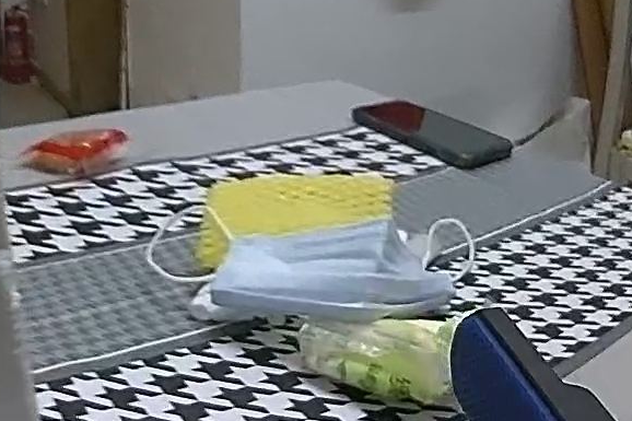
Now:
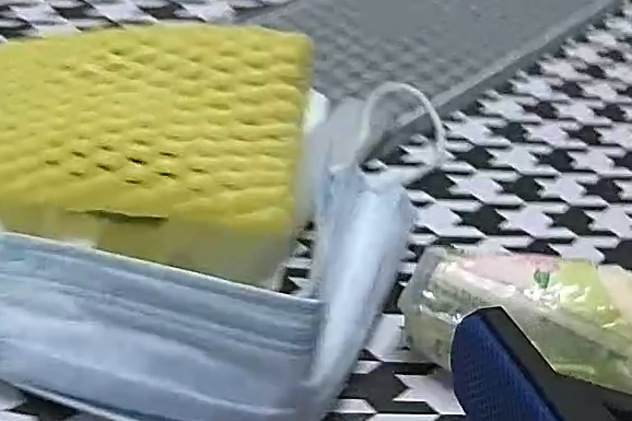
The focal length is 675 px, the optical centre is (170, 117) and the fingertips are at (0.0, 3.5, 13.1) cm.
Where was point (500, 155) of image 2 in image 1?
[506, 268]
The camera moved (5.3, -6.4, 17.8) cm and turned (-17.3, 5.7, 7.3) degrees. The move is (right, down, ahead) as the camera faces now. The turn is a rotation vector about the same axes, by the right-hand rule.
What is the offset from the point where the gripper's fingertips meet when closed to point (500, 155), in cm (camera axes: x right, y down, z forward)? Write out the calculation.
Match in image 1: (506, 268)
Lens distortion: too large to triangulate
Depth ≈ 23.3 cm
Right of the camera ≈ 12.5 cm
Down from the camera ≈ 1.4 cm
Offset = (right, down, depth) - fingertips = (12.5, 1.4, 23.3) - (0.0, 3.5, 13.1) = (12.5, -2.1, 10.2) cm
Would closing now pinch that exact spot? no
